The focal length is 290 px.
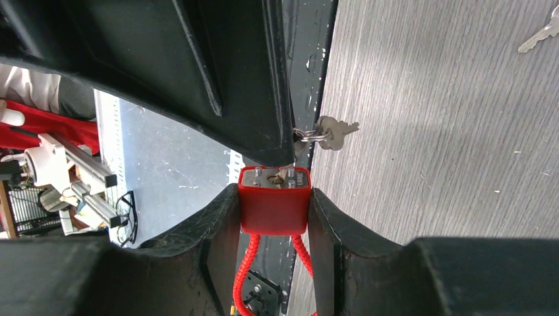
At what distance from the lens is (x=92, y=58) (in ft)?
0.266

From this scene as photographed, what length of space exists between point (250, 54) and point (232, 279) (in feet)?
0.272

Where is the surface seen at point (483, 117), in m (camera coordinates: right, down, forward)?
(0.161, -0.033, 0.225)

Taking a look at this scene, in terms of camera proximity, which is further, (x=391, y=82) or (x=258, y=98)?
(x=391, y=82)

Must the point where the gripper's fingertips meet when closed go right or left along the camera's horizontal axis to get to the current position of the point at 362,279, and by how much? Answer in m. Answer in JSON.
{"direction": "right", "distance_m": 0.018}

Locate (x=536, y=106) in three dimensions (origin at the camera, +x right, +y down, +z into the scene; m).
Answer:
(0.185, -0.038, 0.204)

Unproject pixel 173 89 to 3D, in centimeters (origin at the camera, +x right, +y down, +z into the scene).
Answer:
(-3.4, -2.2, 9.0)

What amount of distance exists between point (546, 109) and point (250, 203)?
22.3 cm

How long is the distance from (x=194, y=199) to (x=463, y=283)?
0.494m

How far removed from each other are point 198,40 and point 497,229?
273 mm

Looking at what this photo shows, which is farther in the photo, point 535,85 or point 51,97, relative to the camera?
point 51,97

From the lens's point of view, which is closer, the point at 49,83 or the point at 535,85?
the point at 535,85

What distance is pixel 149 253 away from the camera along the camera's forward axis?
4.2cm

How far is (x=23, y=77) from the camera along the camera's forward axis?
74.7 cm

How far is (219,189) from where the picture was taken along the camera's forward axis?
17.51 inches

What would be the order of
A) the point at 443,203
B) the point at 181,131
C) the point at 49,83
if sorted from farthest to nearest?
1. the point at 49,83
2. the point at 181,131
3. the point at 443,203

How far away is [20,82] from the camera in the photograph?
753mm

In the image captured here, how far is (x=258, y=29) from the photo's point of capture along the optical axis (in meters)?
0.078

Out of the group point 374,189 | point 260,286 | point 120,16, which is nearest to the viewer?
point 120,16

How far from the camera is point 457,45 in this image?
22.5 centimetres

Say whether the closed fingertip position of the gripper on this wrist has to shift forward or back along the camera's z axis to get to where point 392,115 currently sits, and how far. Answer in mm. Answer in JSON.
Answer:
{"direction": "forward", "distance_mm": 117}

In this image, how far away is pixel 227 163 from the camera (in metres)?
0.419

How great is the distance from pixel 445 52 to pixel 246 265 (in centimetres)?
22.4

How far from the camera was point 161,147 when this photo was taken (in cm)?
52.0

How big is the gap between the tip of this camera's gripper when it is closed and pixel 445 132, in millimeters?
177

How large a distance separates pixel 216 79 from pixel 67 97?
0.923 metres

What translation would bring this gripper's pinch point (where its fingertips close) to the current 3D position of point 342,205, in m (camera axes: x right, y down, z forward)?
(0.072, 0.035, 0.171)
